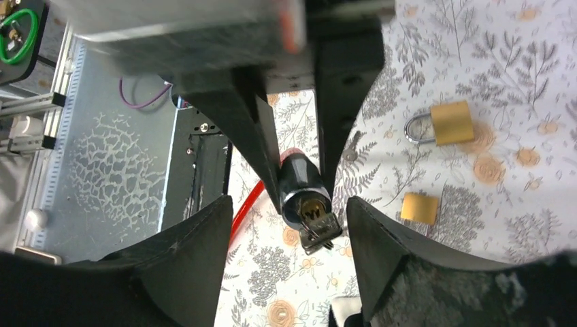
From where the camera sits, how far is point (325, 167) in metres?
0.162

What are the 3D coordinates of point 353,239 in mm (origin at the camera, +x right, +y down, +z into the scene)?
(29, 33, 135)

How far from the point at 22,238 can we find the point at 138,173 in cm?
37.6

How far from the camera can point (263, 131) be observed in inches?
5.72

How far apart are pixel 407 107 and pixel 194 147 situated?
0.344 m

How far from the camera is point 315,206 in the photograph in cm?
15.8

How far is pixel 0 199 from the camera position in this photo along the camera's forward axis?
0.773 m

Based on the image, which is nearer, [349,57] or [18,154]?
[349,57]

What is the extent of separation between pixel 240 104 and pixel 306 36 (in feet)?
0.124

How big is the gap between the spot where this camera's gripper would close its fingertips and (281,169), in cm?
3.5

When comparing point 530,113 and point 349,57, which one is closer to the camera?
point 349,57

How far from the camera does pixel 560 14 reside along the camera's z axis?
0.326 meters

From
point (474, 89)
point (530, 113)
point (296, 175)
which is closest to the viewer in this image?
point (296, 175)

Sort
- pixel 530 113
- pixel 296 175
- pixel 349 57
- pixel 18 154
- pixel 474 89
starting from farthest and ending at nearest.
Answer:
pixel 18 154, pixel 474 89, pixel 530 113, pixel 296 175, pixel 349 57

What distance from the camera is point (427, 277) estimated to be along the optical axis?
0.062 meters

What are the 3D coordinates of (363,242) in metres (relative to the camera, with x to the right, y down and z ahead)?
(0.028, 0.030, 0.116)

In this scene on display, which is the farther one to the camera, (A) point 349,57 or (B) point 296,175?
(B) point 296,175

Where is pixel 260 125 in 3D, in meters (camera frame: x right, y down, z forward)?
(-0.015, -0.020, 0.142)

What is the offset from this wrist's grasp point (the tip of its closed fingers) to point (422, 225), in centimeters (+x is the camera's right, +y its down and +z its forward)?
(15.2, 4.9, 18.8)

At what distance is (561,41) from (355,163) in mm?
260

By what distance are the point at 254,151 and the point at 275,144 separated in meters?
0.025

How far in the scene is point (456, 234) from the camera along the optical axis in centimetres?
32.6

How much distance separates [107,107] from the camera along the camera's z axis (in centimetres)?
63.6

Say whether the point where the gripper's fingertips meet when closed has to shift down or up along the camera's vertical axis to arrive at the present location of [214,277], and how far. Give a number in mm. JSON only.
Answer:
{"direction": "down", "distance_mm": 25}

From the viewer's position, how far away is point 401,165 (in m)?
0.364

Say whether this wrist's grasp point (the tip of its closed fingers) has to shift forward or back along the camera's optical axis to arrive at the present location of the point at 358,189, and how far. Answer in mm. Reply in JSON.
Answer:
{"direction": "forward", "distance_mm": 232}

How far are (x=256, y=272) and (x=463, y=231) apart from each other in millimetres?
269
